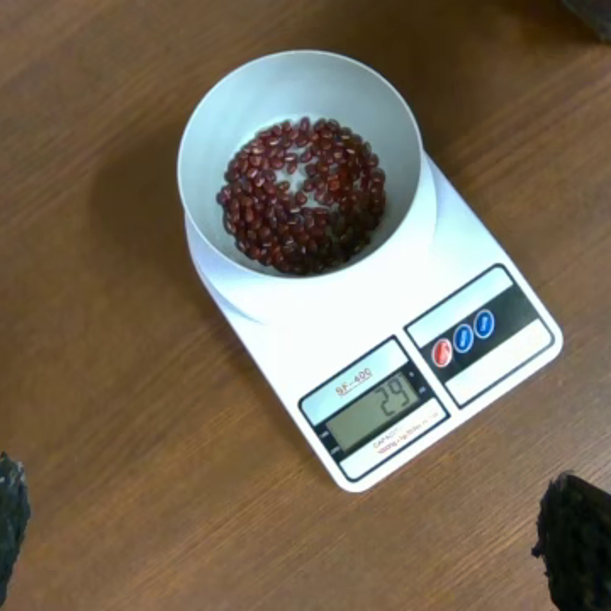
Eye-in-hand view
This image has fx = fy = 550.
To aim the TCP right at the white bowl at (297, 84), is that up or down in the image?
Answer: up
Find the distance between the white bowl at (297, 84) and the camera. (Unit: millimetres)
Answer: 294
gripper has to go right for the white scale at (384, 375)? (yes/no)
Answer: yes
Could you work out how far sideways the hand must move to line up with the white bowl at (297, 84) in millimetres? Use signs: + is right.
Answer: 3
Along the gripper's axis, how far is the white scale at (384, 375) ahead of the jaws in millimetres?
Answer: 190
